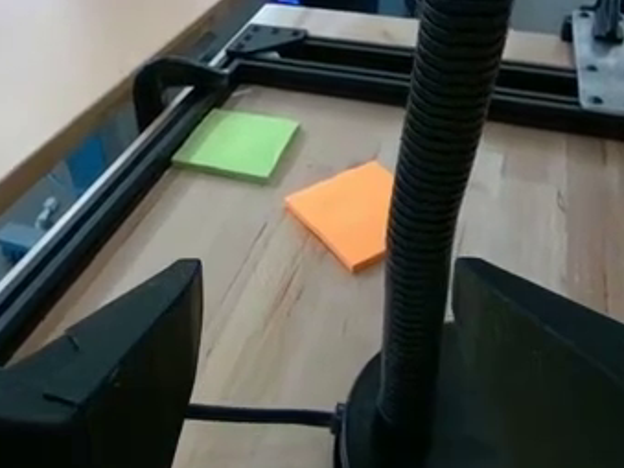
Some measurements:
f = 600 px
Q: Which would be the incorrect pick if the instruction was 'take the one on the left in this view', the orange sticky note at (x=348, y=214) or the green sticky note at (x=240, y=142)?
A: the orange sticky note
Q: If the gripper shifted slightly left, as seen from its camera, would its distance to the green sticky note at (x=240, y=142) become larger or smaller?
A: smaller
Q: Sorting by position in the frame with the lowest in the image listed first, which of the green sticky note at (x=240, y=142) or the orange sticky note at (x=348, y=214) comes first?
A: the orange sticky note
